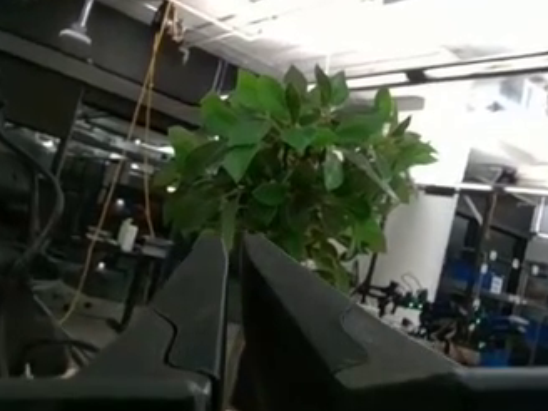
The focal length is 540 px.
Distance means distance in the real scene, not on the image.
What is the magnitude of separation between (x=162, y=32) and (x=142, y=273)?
2265mm

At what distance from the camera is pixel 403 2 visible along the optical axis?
385.5cm

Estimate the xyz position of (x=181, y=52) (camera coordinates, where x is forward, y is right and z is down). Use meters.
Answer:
(5.097, -0.897, -1.472)

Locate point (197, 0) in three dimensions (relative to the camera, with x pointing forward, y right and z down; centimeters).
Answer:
(461.3, -66.6, -178.7)

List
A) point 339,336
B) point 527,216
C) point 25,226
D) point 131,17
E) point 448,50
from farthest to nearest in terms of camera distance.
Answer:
point 527,216
point 131,17
point 448,50
point 25,226
point 339,336

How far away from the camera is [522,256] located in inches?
211.76

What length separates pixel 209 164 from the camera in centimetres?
41.1

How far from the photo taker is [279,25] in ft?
15.848

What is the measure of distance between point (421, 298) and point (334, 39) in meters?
2.308

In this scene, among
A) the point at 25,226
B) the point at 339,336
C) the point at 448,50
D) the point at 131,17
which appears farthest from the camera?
the point at 131,17

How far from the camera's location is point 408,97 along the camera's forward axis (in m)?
4.987

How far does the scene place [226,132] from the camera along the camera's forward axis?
418 mm

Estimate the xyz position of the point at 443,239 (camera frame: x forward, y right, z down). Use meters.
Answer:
(4.916, 1.415, 0.283)

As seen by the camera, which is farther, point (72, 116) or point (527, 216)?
point (527, 216)

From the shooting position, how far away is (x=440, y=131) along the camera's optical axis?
5.030 m

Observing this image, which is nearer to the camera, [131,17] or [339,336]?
[339,336]

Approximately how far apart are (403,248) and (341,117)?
14.939ft

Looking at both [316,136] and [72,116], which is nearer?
[316,136]

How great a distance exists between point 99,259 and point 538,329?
3919 mm

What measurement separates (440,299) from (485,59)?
2044mm

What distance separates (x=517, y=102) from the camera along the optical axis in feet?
15.823

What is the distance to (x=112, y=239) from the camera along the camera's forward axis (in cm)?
458.3

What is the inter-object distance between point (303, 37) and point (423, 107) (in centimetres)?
123.3
